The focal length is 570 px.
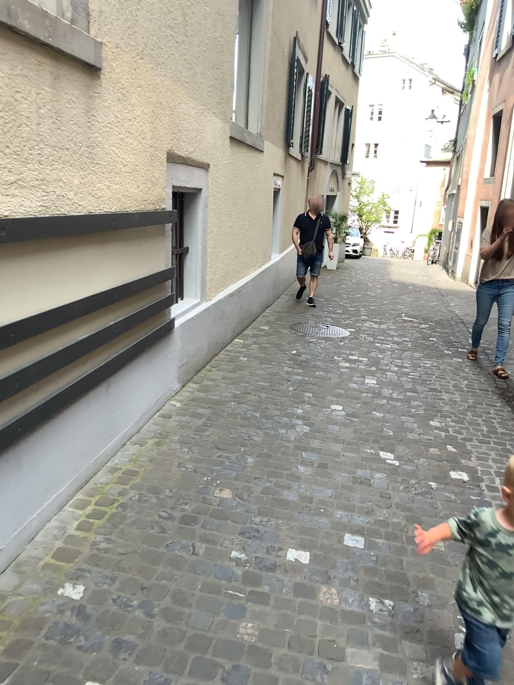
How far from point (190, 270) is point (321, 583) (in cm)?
283

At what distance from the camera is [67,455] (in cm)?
249

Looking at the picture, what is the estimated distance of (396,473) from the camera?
3.21 meters

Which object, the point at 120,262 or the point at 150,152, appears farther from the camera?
the point at 150,152

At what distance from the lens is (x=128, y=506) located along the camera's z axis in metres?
2.60

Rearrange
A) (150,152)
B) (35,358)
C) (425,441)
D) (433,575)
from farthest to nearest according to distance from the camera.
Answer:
(425,441) → (150,152) → (433,575) → (35,358)

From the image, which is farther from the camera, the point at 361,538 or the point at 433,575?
the point at 361,538

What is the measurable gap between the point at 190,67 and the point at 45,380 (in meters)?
2.58

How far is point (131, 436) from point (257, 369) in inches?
71.5

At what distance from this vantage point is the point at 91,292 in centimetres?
268

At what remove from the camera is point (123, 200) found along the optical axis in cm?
296

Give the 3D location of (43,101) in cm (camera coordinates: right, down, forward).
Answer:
(-80, -87, 213)

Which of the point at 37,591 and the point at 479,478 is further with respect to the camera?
the point at 479,478

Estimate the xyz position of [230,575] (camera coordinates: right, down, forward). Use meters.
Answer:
(-0.10, 0.94, 2.22)

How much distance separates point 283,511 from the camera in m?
2.72

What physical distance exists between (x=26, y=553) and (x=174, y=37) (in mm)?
3006

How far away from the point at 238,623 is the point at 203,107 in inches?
141

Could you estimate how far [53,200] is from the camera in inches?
89.6

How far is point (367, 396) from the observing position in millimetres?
4492

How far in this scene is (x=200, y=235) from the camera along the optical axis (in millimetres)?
4656

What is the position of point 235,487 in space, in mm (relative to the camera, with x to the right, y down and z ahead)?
(-103, 772, 2896)

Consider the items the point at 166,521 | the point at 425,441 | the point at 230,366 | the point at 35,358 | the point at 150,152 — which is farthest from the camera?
the point at 230,366

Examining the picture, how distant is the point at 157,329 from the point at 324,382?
1667 mm
